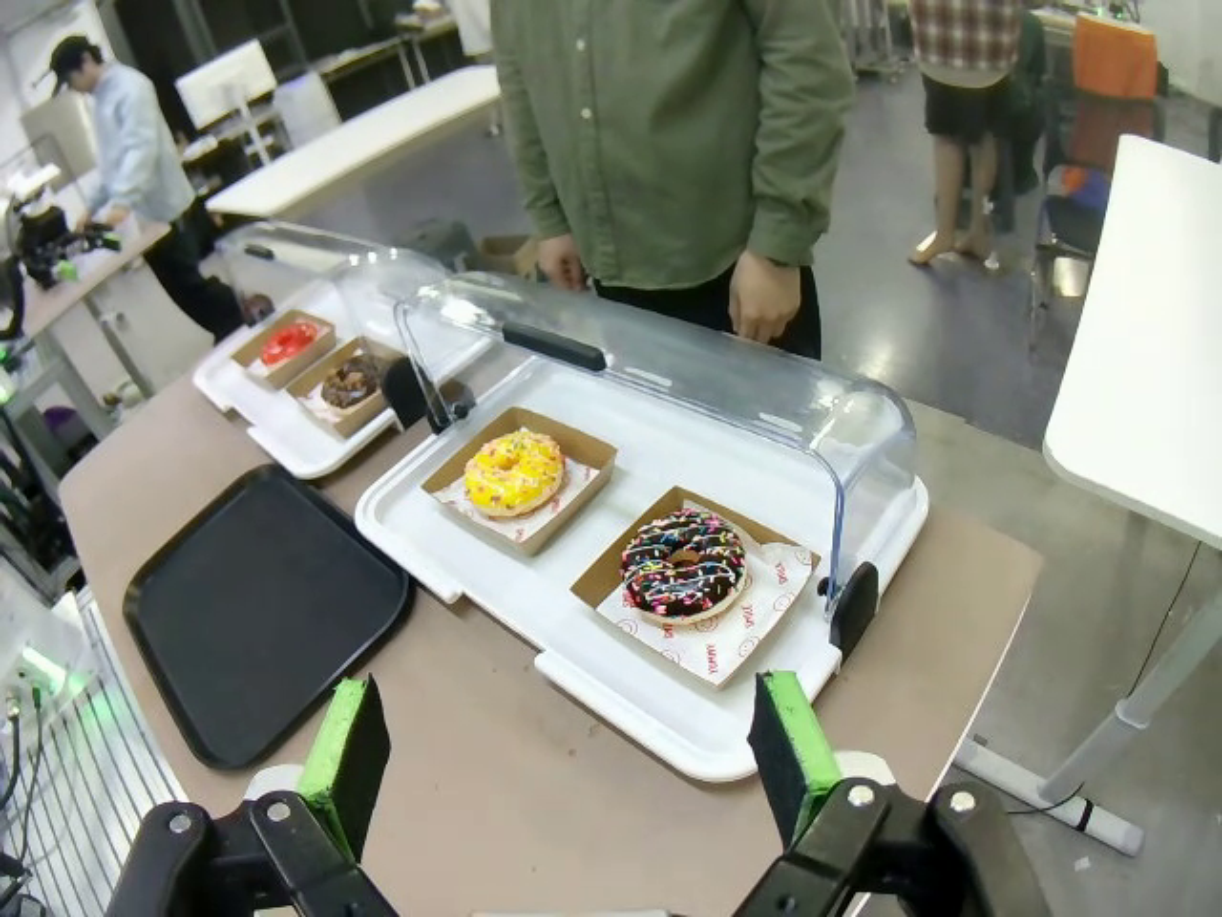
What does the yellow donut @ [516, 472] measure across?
0.090 meters
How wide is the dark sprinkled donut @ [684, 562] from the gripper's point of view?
0.090 meters
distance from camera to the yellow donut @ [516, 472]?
0.611 meters
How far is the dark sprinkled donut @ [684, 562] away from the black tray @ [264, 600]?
0.413 meters
